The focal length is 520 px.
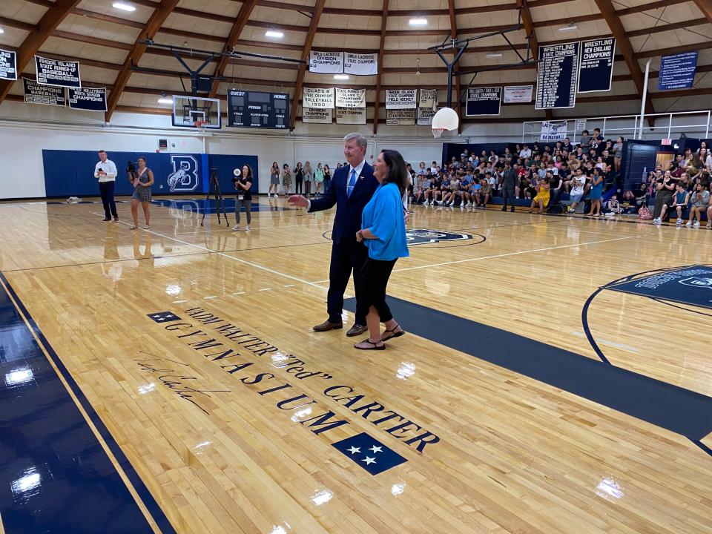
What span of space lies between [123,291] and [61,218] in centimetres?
916

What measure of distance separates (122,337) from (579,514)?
11.8 feet

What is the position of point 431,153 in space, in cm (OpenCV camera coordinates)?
(371, -561, 2569)

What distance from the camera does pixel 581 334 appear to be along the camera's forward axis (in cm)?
466

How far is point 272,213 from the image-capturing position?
15.8 m

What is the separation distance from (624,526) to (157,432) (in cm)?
228

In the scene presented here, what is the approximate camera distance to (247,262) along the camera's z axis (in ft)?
25.5

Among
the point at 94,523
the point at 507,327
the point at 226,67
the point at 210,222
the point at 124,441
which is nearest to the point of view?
the point at 94,523

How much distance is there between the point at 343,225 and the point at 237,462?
7.46ft

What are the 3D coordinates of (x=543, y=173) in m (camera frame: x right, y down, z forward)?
(6.52, -3.24, 18.17)

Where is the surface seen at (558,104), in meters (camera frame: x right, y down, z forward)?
(7.52, -6.00, 19.33)

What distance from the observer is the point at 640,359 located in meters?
4.08

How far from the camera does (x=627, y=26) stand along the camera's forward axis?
17.7m

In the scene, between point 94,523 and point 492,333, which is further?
point 492,333

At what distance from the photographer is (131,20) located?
17.7 meters

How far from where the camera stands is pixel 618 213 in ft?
55.9

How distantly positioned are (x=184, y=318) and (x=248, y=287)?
1.34 metres

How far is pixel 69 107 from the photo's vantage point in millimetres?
20094

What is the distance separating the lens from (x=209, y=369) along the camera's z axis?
3.71 metres

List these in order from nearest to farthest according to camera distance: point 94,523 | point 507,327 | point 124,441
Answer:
point 94,523, point 124,441, point 507,327

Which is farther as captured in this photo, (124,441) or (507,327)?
(507,327)

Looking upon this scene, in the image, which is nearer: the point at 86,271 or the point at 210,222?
the point at 86,271

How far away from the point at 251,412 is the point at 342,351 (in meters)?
1.18
